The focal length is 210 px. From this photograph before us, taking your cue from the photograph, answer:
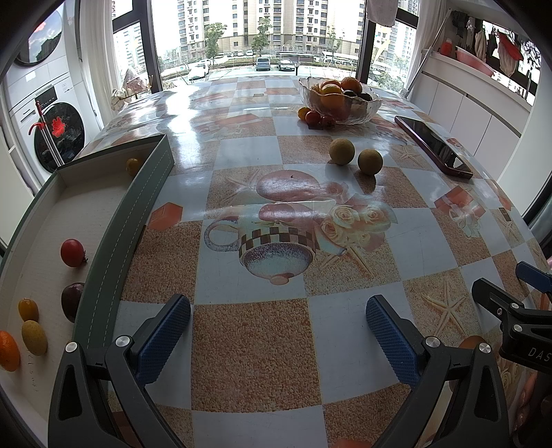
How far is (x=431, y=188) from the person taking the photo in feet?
0.590

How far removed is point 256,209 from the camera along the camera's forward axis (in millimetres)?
154

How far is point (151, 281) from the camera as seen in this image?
0.383 ft

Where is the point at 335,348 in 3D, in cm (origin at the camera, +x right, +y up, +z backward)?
(3.0, -5.8, -9.7)

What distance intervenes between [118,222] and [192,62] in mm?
3010

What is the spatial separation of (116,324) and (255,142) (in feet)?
0.699

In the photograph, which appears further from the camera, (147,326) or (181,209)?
(181,209)

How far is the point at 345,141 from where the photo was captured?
178 millimetres

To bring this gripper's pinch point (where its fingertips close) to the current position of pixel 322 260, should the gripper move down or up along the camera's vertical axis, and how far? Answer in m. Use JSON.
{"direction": "up", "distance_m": 0.020}

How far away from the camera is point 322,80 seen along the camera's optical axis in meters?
0.275

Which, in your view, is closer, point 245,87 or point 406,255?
point 406,255

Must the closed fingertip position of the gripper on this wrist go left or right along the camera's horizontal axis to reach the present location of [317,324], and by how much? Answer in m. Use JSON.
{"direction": "right", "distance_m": 0.022}

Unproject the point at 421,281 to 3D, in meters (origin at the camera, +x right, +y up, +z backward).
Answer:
(0.097, -0.031, -0.119)

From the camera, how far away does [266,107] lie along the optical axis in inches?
11.33

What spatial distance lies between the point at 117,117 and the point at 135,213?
1.495 feet

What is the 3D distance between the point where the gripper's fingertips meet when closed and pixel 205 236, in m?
0.060

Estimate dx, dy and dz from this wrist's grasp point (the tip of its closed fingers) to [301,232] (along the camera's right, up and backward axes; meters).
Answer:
(0.016, 0.037, -0.012)

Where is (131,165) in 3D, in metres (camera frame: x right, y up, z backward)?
(-0.146, 0.071, -0.167)

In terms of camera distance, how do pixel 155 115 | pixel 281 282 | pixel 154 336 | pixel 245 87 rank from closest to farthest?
pixel 154 336
pixel 281 282
pixel 155 115
pixel 245 87

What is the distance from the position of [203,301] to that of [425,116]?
21.34 inches

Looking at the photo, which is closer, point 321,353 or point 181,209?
point 321,353

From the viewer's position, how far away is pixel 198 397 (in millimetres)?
78

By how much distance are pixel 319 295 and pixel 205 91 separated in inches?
18.63

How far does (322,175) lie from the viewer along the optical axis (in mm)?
181

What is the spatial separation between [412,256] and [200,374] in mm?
152

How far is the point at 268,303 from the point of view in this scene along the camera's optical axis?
0.113 metres

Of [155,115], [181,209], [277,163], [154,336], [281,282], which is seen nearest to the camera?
[154,336]
